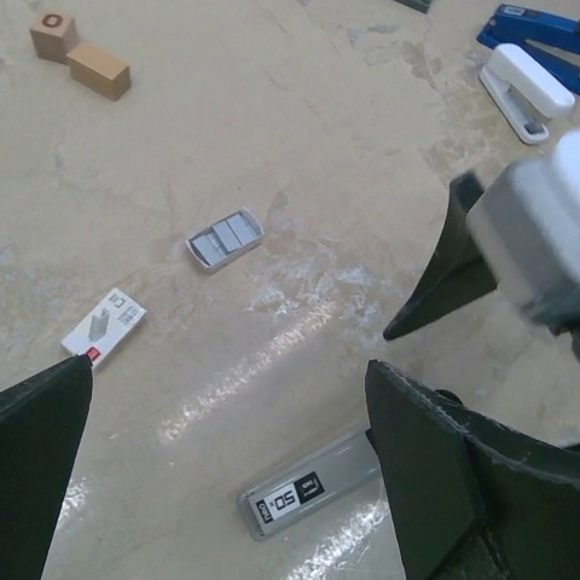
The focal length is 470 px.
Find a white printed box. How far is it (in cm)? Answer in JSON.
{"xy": [116, 314], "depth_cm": 32.7}
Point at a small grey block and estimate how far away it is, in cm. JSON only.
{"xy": [220, 228], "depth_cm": 37.2}
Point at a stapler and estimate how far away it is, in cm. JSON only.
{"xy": [527, 93], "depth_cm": 45.4}
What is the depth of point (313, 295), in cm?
37.2
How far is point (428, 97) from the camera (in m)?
0.48
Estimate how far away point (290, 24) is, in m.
0.50
